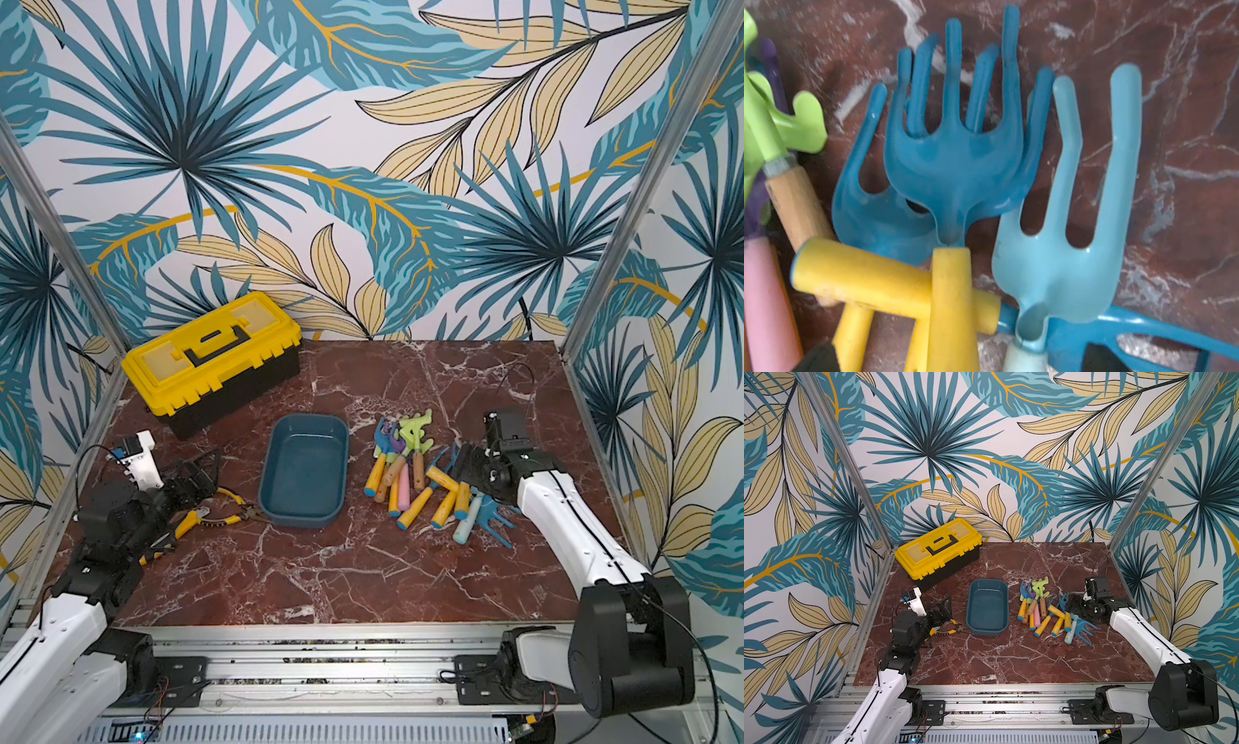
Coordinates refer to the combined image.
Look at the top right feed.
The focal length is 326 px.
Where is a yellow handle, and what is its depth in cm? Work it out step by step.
Location: (948, 342)
Endpoints: (928, 360), (978, 358)
Size in the image = sqrt((978 - 928)^2 + (360 - 358)^2) = 50 px
True size ≈ 2.0 cm
Depth = focal length * true size / size in the image = 326 * 2.0 / 50 = 13.0 cm
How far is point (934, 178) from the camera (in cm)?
16.5
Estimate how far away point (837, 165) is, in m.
0.22
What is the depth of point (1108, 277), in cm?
14.1
